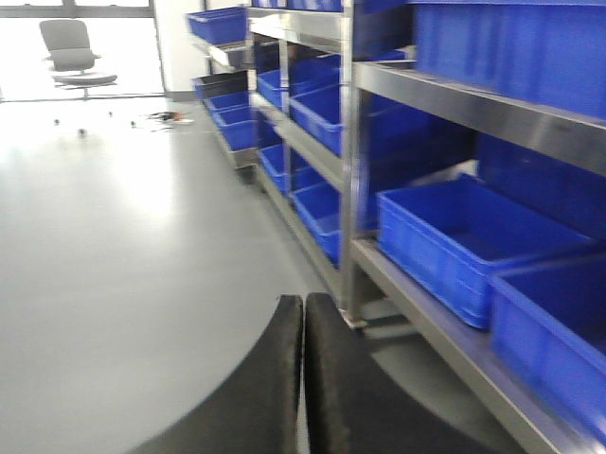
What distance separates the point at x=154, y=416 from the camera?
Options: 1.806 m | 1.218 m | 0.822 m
1.218 m
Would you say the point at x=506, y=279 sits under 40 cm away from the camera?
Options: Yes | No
No
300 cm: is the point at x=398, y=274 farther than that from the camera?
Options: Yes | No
No
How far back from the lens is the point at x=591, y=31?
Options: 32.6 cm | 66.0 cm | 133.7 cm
66.0 cm
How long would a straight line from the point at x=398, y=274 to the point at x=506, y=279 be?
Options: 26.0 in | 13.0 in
13.0 in
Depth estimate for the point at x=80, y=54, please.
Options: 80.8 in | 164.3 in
164.3 in
